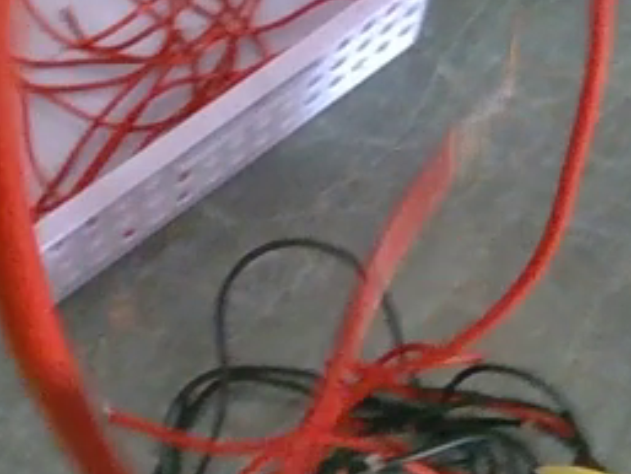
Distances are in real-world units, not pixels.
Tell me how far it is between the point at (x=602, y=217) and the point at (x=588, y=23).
4.3in
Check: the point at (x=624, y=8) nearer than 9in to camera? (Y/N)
N
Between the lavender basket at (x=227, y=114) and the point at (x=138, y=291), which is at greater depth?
the point at (x=138, y=291)
